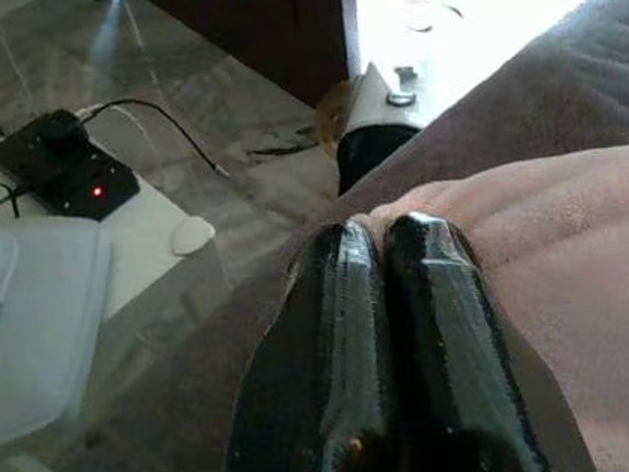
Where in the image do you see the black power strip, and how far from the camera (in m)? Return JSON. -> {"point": [74, 162], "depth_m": 0.733}
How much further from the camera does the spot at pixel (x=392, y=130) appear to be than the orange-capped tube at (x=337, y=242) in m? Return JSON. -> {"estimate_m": null}
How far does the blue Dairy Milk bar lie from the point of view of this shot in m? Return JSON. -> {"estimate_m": null}
